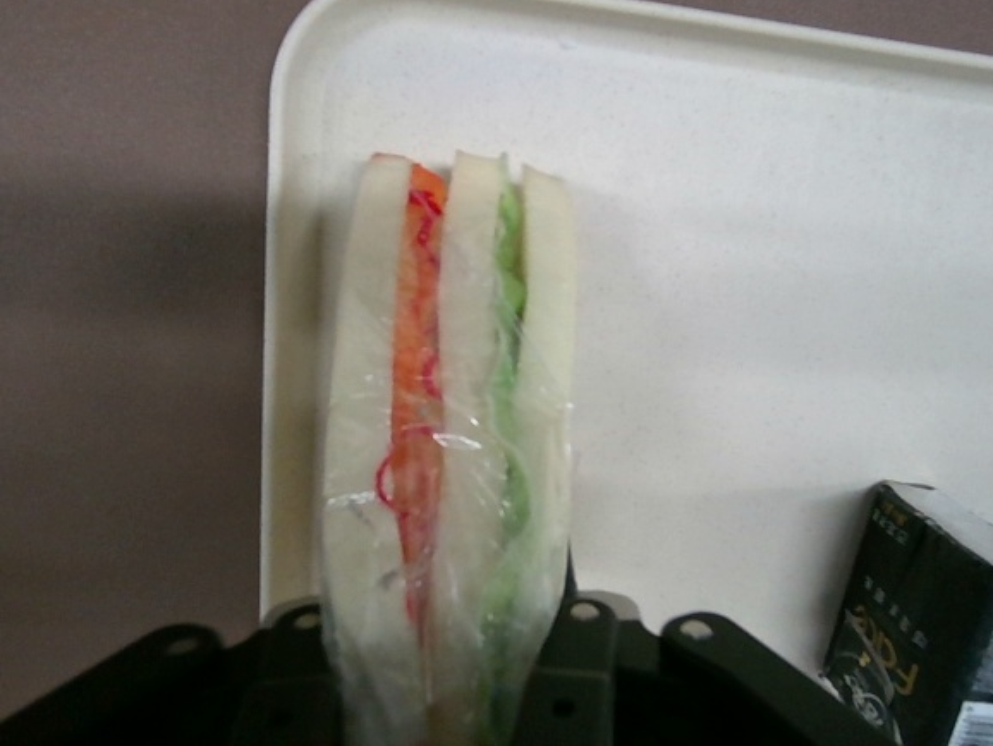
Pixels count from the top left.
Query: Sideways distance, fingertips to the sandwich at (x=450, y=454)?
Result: Roughly 0.7 centimetres to the left for the sandwich at (x=450, y=454).
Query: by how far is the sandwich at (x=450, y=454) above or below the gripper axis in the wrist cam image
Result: Approximately 3.8 centimetres up.
